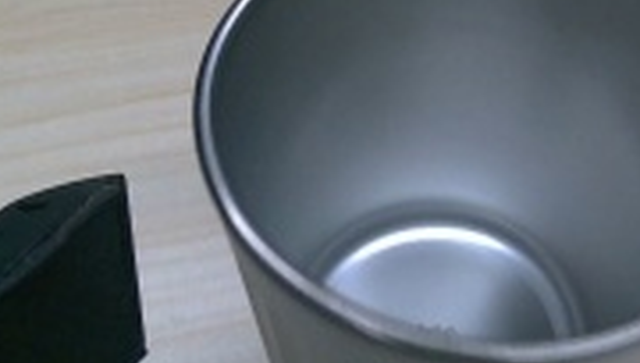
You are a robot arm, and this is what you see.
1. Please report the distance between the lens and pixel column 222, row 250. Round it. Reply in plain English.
Its depth is about 22 centimetres.
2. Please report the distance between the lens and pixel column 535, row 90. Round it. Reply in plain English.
Its depth is about 16 centimetres.
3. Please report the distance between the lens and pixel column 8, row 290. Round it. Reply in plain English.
Its depth is about 7 centimetres.
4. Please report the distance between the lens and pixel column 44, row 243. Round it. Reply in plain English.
Its depth is about 7 centimetres.
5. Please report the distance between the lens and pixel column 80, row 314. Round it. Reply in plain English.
Its depth is about 8 centimetres.
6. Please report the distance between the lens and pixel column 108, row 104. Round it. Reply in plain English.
Its depth is about 25 centimetres.
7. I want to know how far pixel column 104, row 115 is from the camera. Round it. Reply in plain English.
I'd say 25 centimetres.
